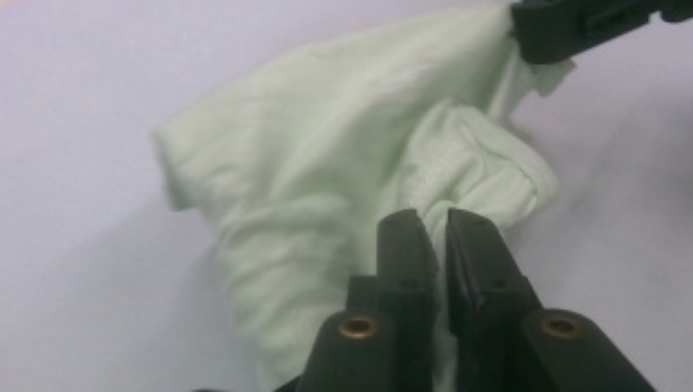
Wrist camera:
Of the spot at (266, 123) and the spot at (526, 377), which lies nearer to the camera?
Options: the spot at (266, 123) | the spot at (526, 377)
the spot at (526, 377)
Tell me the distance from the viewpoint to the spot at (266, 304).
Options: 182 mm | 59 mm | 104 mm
104 mm
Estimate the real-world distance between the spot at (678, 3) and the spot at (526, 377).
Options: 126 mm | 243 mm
126 mm
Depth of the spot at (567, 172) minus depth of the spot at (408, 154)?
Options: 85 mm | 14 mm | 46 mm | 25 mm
85 mm
